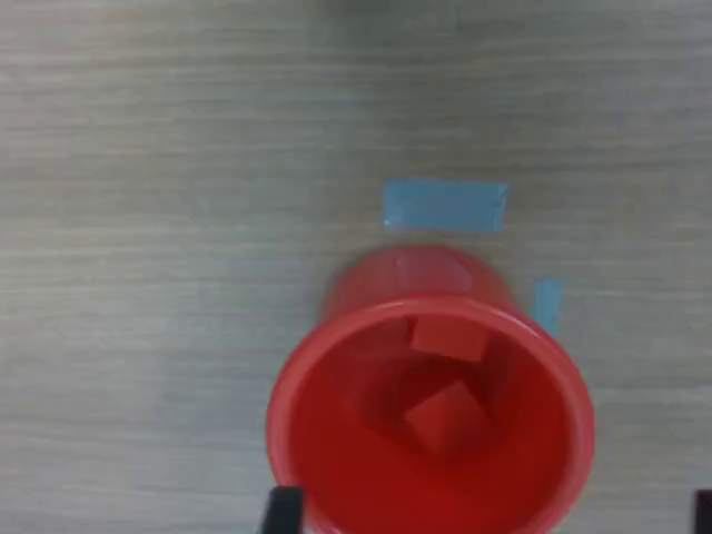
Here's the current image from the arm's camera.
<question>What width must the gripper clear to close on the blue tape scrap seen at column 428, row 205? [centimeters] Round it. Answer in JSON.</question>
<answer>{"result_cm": 2}</answer>
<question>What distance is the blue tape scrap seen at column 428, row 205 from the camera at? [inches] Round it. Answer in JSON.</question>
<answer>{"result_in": 10}</answer>
